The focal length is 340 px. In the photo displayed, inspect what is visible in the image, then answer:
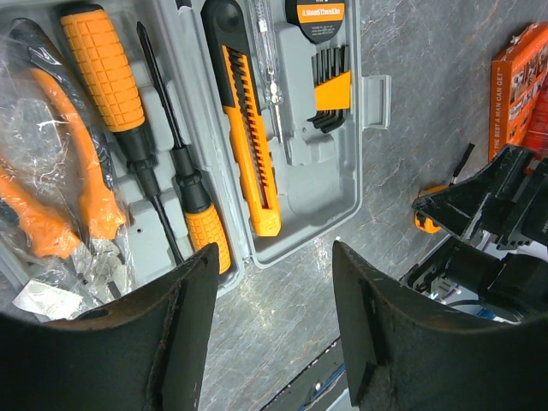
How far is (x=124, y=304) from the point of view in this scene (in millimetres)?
81

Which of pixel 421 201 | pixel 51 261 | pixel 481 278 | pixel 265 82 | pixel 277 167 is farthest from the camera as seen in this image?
pixel 481 278

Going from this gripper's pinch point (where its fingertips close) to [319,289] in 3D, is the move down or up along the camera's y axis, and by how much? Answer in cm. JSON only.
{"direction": "down", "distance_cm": 7.0}

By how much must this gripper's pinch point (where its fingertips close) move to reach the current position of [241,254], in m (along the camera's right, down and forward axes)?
(-0.026, 0.015, 0.095)

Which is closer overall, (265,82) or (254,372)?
(265,82)

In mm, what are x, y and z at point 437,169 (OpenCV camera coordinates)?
(200, -47, 422)

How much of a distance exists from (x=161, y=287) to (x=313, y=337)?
333mm

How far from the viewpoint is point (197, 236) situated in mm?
219

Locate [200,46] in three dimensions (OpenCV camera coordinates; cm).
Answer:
(-4.1, -8.4, 17.5)

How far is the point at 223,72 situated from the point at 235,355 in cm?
25.4

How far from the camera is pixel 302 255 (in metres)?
0.325

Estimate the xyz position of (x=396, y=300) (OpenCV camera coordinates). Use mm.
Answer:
(29, 23, 82)

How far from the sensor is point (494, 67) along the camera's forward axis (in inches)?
16.15

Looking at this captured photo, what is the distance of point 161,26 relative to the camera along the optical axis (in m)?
0.163

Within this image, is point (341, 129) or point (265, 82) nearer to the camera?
point (265, 82)

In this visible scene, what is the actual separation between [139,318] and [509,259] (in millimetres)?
524

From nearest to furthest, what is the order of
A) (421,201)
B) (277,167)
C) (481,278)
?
(277,167), (421,201), (481,278)

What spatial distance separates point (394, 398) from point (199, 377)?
0.065 metres

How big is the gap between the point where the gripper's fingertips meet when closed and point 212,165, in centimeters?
8.0

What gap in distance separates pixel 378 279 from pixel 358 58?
0.651 feet

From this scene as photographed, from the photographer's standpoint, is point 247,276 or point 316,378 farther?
point 316,378

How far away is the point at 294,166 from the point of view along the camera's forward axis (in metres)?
0.269

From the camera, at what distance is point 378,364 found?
3.17 inches

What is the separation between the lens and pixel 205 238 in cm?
22.0

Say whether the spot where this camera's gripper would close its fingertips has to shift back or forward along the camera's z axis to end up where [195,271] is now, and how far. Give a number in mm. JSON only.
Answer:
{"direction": "back", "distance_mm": 42}

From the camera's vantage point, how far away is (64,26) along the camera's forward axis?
14.7 centimetres

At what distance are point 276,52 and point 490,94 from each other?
1.189 ft
